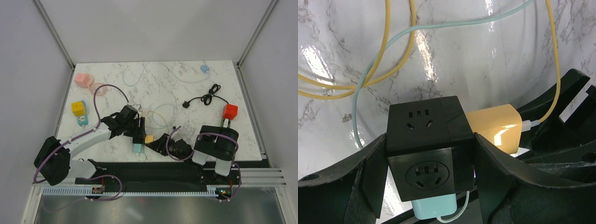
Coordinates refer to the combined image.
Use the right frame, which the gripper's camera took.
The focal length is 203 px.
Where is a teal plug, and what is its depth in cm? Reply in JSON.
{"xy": [430, 206], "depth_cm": 16.9}
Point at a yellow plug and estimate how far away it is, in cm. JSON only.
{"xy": [495, 126], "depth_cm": 15.1}
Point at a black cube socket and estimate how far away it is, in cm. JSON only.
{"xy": [428, 144], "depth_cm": 12.8}
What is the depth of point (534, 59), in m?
0.225
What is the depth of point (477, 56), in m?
0.201
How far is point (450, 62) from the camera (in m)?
0.194
